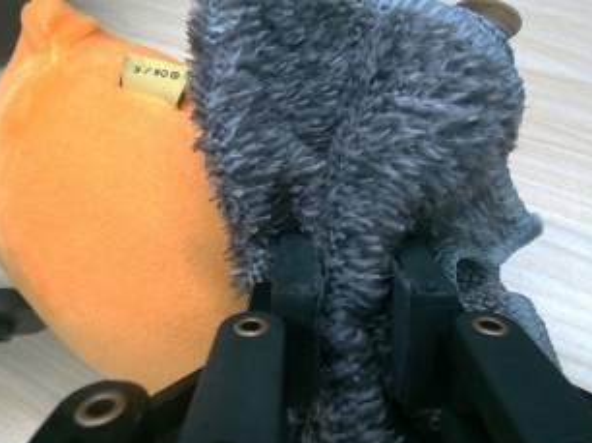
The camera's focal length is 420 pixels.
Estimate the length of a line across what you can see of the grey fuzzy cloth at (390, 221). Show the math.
Real size ≈ 7.3 cm
Endpoints: (231, 242), (523, 204)
Apparent size = √((523 - 231)² + (242 - 204)²) = 294 px
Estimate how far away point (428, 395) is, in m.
0.077
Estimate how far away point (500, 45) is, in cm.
8.5
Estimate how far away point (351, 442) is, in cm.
8.1
